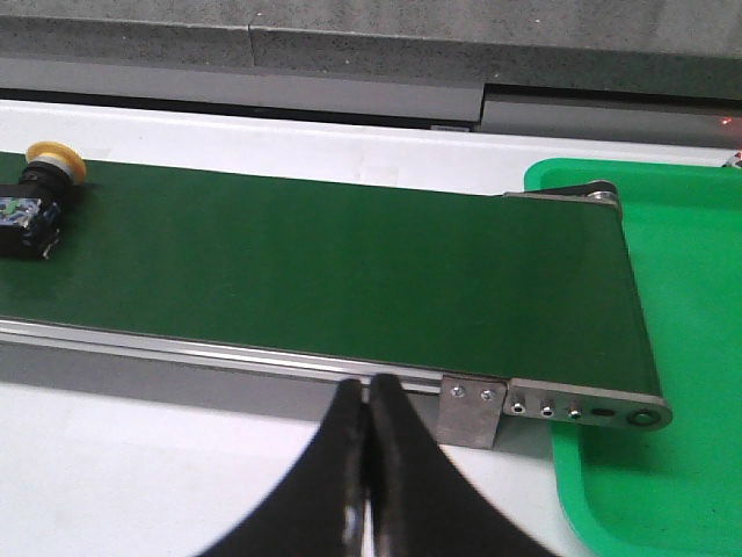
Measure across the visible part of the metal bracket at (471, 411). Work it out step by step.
True size ~ 3.2 cm
Edges: (439, 408), (499, 414)
Apparent size = sqrt((499 - 439)**2 + (414 - 408)**2) = 60 px
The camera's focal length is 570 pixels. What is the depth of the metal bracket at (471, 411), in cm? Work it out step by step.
Distance from the camera = focal length * true size / apparent size = 570 * 3.2 / 60 = 30.4 cm
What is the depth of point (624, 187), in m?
0.482
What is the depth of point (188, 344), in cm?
30.8
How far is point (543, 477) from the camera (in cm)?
32.5
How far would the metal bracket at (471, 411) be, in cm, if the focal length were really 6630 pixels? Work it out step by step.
Distance from the camera = focal length * true size / apparent size = 6630 * 3.2 / 60 = 353.6 cm
